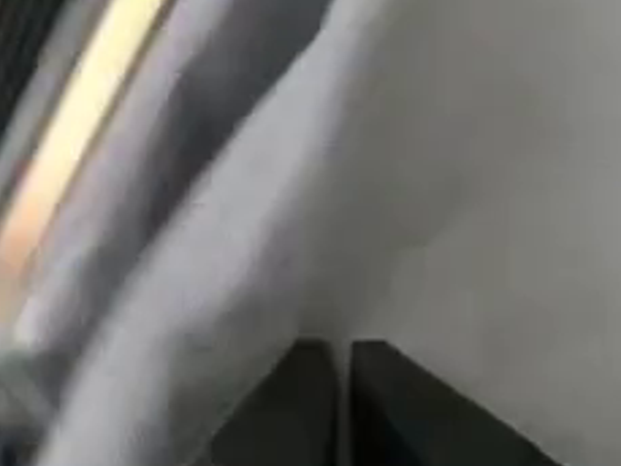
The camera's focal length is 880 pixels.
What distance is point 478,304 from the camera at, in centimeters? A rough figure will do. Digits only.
12
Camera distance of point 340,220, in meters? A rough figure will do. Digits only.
0.11
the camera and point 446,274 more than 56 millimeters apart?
Yes.
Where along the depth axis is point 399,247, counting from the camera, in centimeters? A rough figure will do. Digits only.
12
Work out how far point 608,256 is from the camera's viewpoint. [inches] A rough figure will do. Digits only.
5
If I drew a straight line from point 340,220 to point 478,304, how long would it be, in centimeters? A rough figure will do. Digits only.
2
